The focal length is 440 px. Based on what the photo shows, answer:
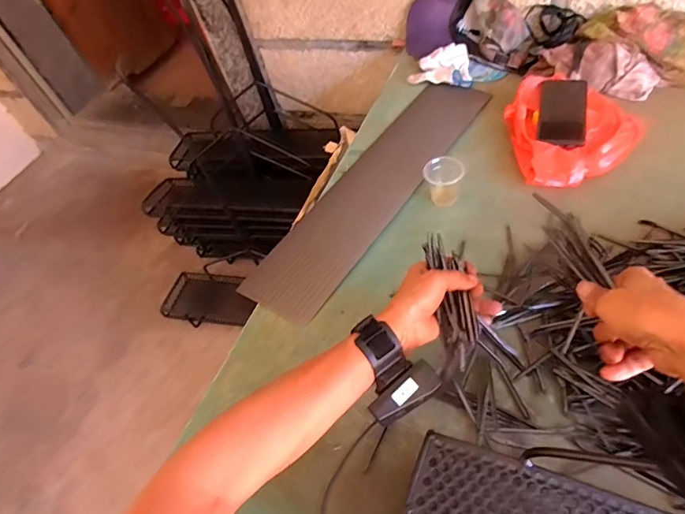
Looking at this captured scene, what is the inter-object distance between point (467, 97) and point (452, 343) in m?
0.606

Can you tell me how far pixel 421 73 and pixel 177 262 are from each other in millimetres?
1069

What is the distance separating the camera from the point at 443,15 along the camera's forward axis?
3.157 feet

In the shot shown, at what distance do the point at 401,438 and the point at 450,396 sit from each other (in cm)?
7.7

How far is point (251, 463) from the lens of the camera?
13.47 inches

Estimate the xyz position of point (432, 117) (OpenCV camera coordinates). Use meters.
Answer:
(0.179, -0.274, 0.848)

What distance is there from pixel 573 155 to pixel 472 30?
1.555 feet

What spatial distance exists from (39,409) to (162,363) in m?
0.320

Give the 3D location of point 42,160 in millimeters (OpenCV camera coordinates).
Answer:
(-1298, -421, 2051)

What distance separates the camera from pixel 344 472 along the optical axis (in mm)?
486

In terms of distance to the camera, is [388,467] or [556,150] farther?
[556,150]

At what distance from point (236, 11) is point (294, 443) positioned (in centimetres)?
118.1

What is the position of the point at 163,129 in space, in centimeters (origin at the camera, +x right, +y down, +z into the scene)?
(-67.0, -48.3, 174.1)

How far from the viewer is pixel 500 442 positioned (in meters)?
0.471

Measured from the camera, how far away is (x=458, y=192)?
2.357 feet

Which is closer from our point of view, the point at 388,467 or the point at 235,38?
the point at 388,467

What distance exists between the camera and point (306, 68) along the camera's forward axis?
4.119 ft

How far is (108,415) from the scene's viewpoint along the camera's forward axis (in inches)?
48.75

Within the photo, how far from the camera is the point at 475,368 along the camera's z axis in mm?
531

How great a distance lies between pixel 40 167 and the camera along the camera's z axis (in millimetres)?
2034

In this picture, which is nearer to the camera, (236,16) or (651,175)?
(651,175)

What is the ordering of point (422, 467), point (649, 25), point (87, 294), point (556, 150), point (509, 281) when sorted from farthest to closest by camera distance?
point (87, 294)
point (649, 25)
point (556, 150)
point (509, 281)
point (422, 467)

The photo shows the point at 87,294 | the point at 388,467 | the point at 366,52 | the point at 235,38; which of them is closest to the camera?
the point at 388,467
